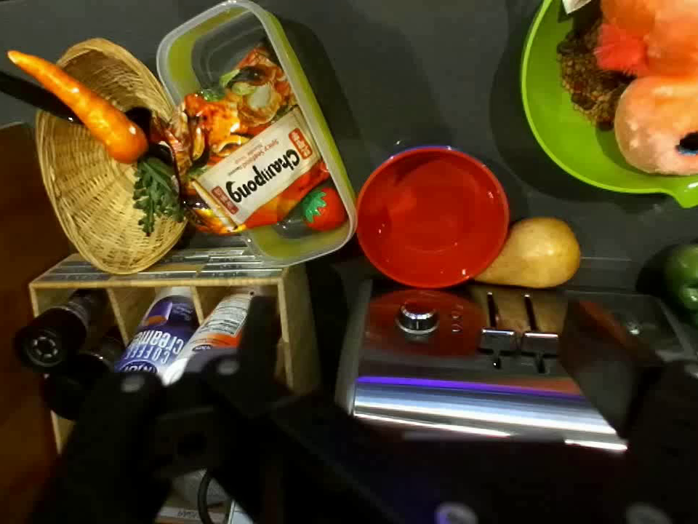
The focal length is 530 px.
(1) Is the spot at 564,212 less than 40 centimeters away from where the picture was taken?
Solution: No
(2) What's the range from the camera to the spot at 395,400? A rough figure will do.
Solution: Somewhere near 42 centimeters.
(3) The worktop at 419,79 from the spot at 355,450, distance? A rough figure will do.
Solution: About 46 centimeters.
